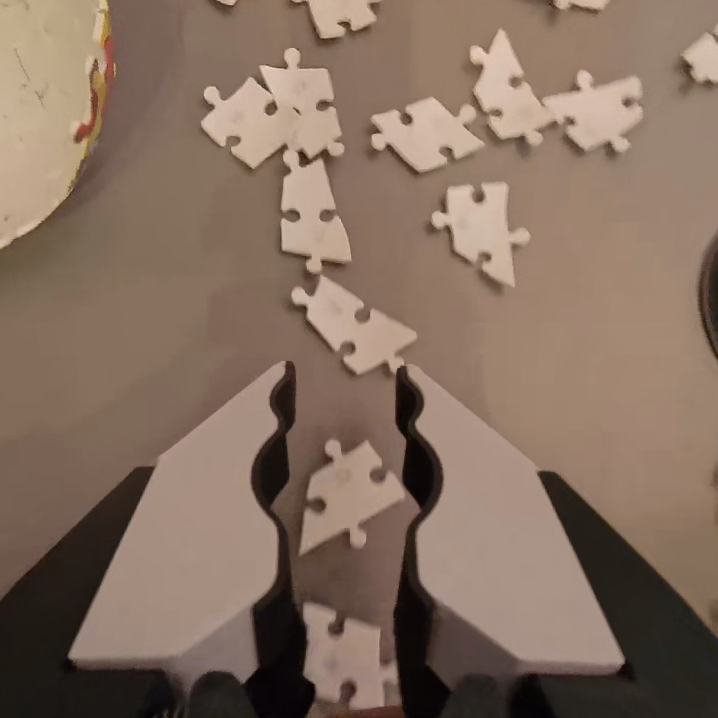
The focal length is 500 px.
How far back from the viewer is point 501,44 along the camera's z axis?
21.8 centimetres

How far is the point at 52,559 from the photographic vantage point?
71mm

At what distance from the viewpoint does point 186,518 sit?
0.079 meters

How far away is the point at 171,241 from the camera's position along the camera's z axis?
188 mm

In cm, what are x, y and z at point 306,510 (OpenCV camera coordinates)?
(-1.9, 5.2, 16.5)

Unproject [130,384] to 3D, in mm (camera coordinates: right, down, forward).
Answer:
(-80, 10, 173)

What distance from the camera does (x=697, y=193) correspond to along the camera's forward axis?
213 millimetres

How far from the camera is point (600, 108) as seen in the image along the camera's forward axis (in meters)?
0.216

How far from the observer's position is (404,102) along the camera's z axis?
212 millimetres

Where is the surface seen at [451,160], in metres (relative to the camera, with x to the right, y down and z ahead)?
(0.035, -0.074, 0.207)

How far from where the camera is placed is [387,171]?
203 mm

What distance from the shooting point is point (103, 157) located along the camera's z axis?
0.636 feet

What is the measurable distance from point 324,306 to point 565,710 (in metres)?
0.147

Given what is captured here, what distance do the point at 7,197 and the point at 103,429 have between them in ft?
0.282

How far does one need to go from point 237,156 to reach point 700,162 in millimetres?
182
